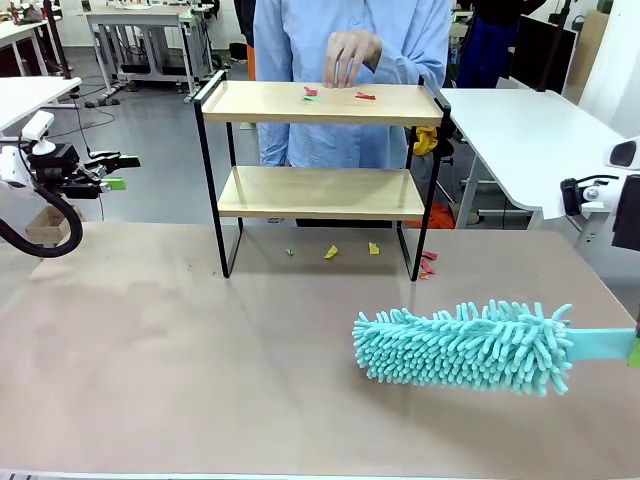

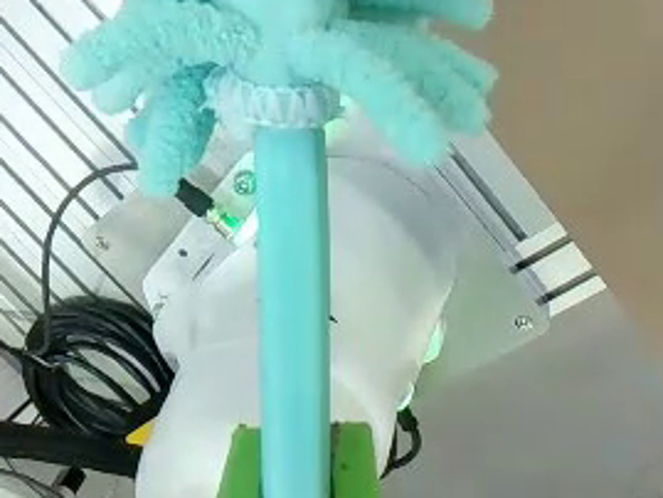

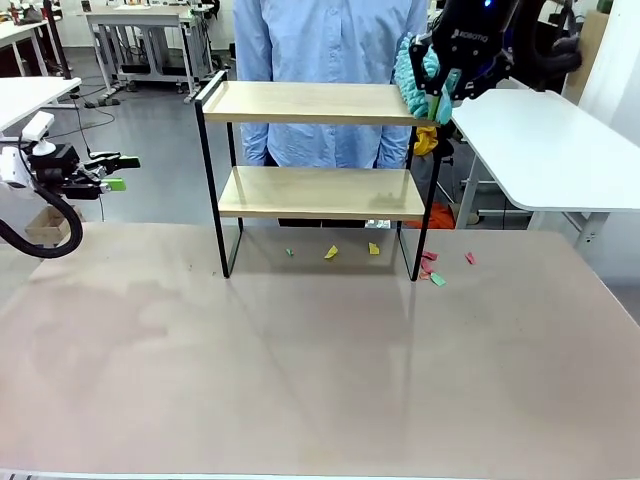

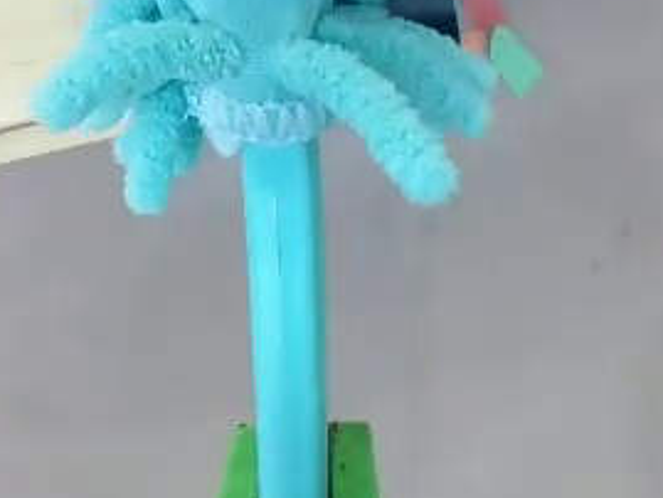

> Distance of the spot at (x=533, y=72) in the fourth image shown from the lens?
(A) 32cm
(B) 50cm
B
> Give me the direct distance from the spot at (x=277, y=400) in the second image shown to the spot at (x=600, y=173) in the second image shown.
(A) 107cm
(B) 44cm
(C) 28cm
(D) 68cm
C
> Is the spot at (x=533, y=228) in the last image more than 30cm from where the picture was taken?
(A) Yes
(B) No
A
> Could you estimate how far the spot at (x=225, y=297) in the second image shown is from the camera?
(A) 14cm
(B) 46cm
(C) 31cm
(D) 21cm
B
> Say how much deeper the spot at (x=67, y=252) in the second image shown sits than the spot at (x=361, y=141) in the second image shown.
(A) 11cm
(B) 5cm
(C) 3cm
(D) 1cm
A
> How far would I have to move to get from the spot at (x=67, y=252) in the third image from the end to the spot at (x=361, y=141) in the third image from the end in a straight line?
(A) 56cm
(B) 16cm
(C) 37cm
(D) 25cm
D
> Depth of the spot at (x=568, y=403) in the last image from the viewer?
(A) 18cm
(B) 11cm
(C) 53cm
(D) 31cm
C
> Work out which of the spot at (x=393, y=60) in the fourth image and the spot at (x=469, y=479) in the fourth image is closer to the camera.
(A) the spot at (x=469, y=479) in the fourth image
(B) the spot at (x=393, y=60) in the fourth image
B
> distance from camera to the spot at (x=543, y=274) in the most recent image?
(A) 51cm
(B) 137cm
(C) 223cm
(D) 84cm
A
